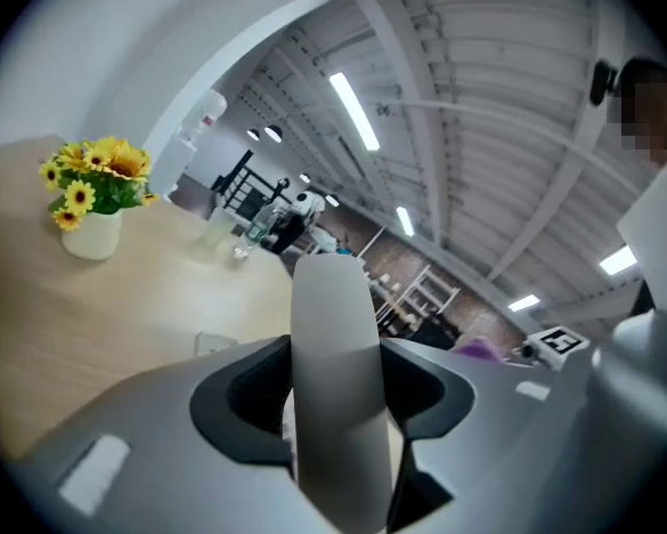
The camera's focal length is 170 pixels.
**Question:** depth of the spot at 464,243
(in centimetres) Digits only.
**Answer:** 349.2

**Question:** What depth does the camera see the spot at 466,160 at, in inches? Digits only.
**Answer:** 68.9

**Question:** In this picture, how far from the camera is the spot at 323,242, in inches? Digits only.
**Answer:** 127.5

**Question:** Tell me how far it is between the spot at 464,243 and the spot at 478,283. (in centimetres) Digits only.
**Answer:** 110.6

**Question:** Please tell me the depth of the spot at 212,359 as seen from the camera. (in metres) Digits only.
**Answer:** 0.069

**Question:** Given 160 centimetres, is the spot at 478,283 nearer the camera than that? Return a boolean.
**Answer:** False

